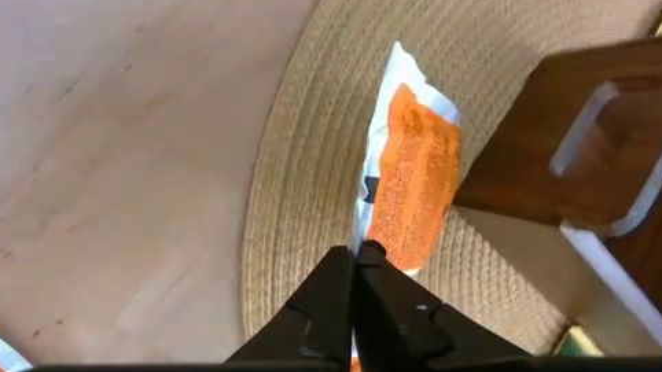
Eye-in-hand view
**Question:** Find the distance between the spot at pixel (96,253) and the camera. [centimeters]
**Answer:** The spot at pixel (96,253) sits about 12.5 cm away.

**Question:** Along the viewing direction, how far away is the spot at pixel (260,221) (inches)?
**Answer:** It's about 5.7 in away.

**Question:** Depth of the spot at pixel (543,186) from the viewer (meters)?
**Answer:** That's 0.150 m.

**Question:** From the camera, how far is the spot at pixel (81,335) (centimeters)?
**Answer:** It's roughly 12.6 cm from the lens.

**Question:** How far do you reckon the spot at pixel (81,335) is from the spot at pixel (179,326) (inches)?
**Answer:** Approximately 1.1 in.

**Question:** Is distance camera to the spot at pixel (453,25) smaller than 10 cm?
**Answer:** No

